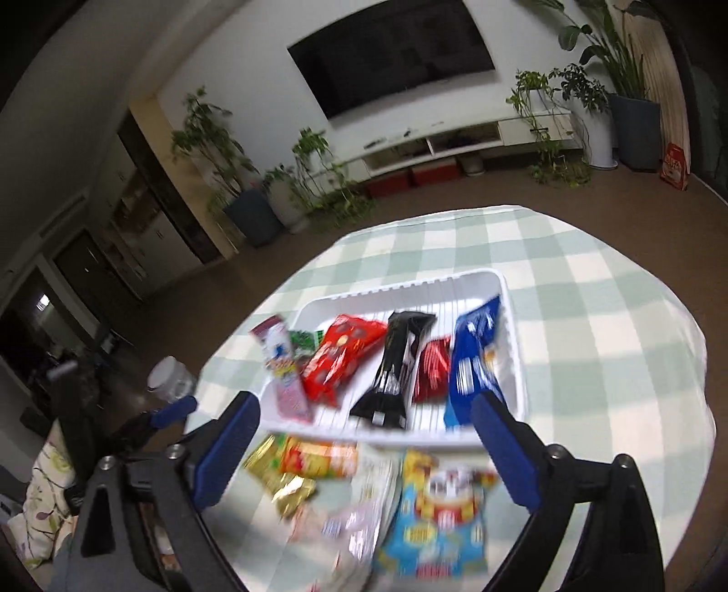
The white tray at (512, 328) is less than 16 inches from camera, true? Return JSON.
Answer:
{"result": true}
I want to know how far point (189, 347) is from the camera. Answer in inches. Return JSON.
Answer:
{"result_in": 69.2}
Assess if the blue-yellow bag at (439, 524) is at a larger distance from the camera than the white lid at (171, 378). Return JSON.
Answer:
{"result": false}
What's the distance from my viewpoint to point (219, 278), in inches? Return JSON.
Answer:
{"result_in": 97.8}
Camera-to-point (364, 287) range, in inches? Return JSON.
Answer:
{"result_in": 16.3}
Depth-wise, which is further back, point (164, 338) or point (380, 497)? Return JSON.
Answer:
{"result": "point (164, 338)"}
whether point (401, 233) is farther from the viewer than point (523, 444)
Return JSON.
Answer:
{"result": true}
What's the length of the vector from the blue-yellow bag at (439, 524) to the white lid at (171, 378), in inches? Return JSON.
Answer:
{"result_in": 45.0}
